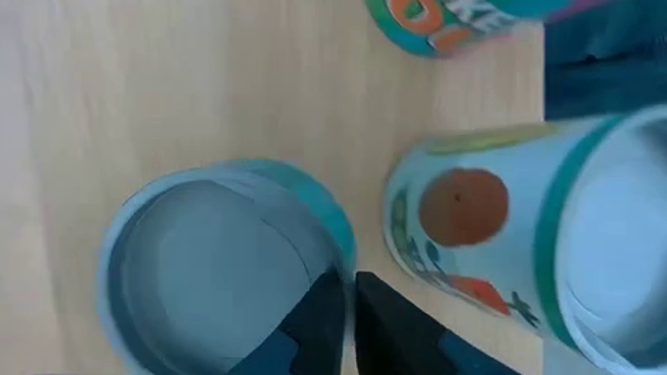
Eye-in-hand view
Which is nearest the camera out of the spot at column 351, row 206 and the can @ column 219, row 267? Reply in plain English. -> Checking the spot at column 351, row 206 against the can @ column 219, row 267, the one with less depth is the can @ column 219, row 267.
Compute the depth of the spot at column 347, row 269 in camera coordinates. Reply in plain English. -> Measured from the camera, the spot at column 347, row 269 is 104 millimetres away.
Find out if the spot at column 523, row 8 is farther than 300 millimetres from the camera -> nope
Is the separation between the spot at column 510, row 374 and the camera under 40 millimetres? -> nope
